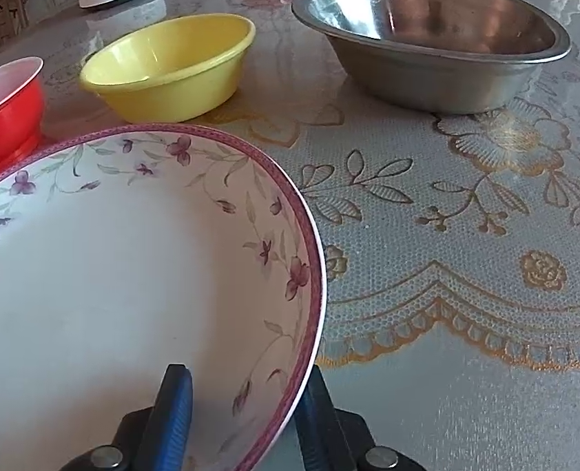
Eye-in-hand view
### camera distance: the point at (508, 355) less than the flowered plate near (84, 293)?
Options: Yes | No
Yes

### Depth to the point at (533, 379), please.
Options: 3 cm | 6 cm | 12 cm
12 cm

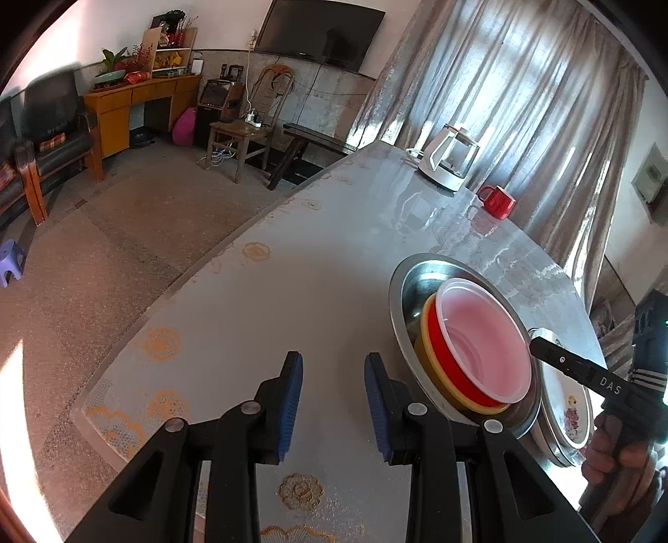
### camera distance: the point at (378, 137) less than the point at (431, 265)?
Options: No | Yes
No

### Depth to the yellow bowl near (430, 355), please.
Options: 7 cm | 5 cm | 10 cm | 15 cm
15 cm

